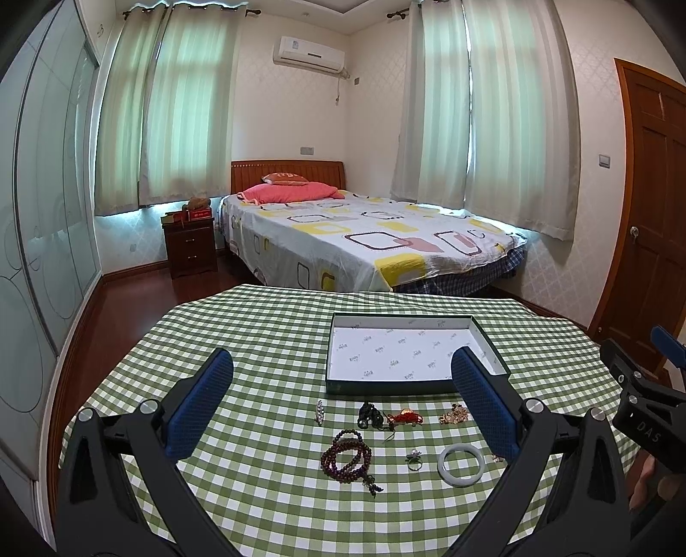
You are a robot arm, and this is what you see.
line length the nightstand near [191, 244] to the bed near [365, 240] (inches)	65.2
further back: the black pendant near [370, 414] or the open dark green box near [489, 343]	open dark green box
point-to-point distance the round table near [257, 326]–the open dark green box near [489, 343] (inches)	19.9
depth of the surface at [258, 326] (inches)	22.4
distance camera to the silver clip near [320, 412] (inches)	14.0
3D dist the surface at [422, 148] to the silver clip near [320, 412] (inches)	88.8
